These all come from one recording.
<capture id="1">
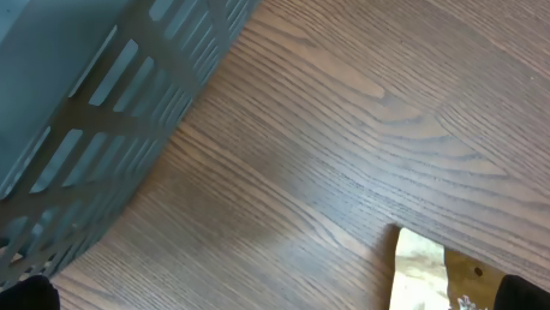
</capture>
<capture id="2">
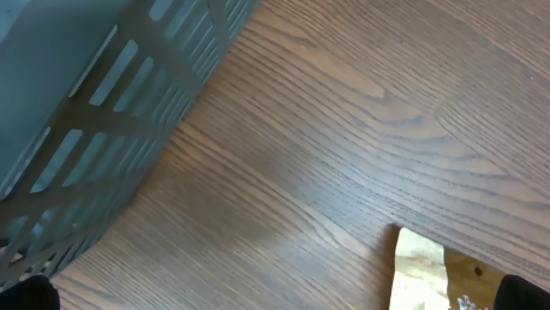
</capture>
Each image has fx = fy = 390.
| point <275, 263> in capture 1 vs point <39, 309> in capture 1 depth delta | 26 cm |
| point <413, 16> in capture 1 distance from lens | 35 cm |
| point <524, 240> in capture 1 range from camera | 35 cm |
